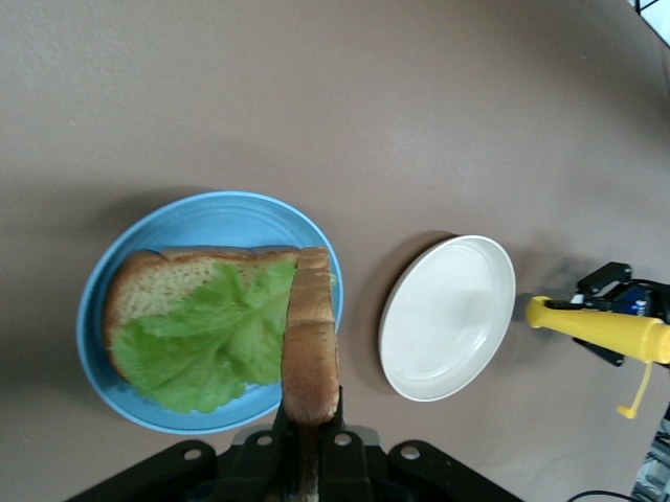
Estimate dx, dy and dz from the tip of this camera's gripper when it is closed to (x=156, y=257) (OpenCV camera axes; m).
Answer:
(-0.114, -0.060, 0.111)

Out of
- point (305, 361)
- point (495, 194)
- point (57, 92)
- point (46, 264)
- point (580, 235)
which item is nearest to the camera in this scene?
point (305, 361)

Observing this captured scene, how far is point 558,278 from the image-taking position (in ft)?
1.913

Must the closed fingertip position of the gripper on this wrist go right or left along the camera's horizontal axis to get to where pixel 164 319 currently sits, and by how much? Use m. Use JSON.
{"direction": "left", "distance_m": 0.107}

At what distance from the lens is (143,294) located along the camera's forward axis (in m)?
0.274

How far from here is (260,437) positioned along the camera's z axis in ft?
0.388

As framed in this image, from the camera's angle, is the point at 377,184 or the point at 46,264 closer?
the point at 46,264

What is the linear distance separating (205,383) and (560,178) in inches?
18.98

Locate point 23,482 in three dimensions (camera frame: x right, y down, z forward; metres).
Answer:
(-0.227, 0.164, 0.292)

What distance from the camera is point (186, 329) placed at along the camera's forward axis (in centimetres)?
27.6

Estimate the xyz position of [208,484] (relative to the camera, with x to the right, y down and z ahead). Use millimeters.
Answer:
(-34, 61, 106)

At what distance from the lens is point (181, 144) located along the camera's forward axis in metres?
0.282

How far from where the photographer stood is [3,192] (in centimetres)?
24.0

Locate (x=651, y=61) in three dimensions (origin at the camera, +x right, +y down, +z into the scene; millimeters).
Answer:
(426, -264, 549)

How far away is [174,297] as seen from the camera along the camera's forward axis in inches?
11.24

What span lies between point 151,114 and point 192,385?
0.195 m

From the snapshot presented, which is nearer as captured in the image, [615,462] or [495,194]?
[495,194]

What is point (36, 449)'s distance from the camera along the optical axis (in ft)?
0.951

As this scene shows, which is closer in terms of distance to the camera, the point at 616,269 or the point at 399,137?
the point at 399,137

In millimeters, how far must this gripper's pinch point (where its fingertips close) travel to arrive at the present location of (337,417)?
35

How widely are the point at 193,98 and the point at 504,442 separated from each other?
0.653 m

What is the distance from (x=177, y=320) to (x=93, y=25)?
18.7cm

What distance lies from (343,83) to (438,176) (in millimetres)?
139

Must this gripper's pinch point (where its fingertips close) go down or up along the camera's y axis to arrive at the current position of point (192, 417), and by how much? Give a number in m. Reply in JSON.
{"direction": "down", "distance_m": 0.069}

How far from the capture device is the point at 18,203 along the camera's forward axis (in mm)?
245

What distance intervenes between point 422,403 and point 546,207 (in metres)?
0.297

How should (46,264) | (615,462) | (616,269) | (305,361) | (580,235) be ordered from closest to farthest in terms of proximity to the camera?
(305,361)
(46,264)
(616,269)
(580,235)
(615,462)
